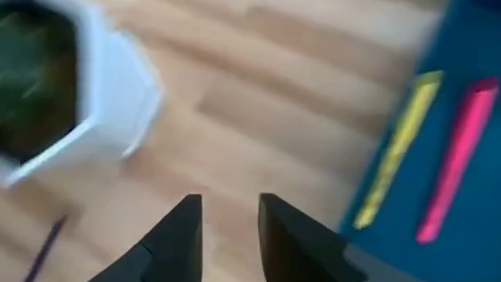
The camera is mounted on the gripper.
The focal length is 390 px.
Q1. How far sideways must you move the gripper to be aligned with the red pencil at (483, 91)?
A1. It comes to 21.4 cm to the right.

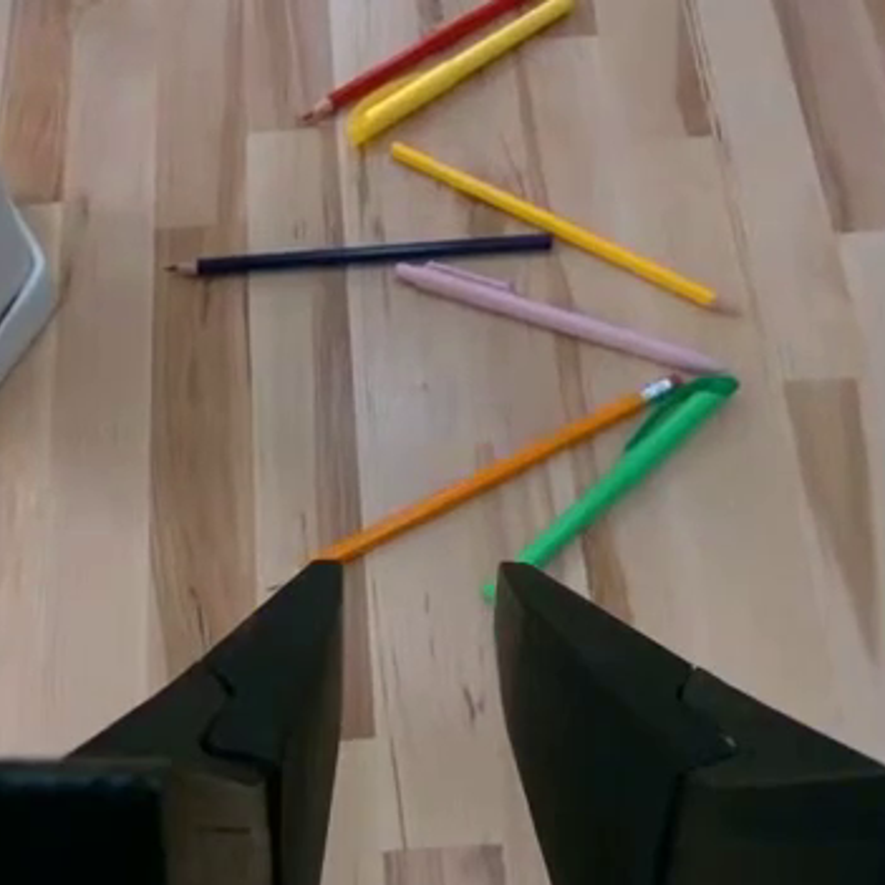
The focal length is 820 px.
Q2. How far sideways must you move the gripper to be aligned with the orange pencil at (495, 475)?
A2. It comes to 4.6 cm to the right.

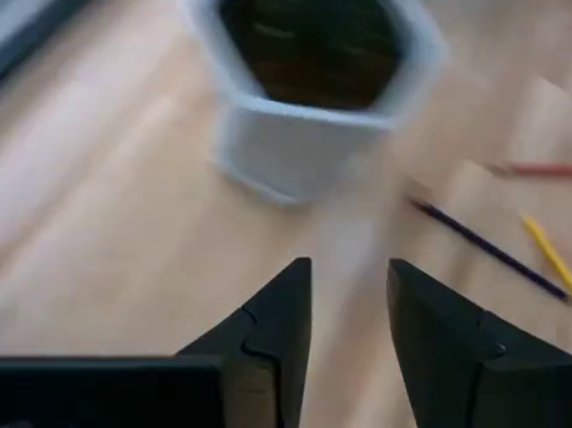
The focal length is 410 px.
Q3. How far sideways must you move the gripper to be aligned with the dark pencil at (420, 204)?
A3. It comes to 8.0 cm to the right.

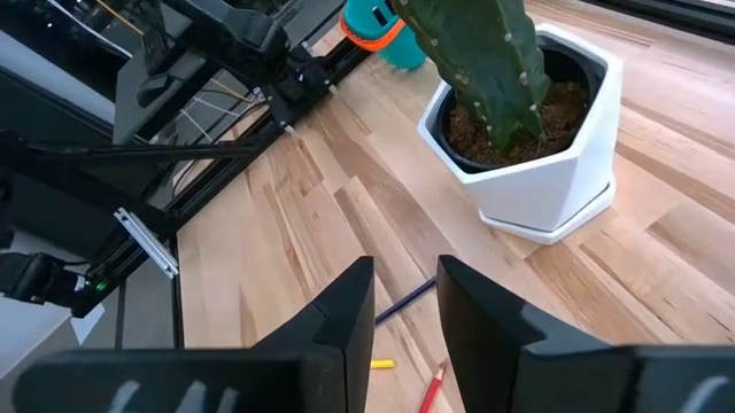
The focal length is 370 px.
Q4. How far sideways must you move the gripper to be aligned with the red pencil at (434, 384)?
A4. It comes to 4.4 cm to the right.

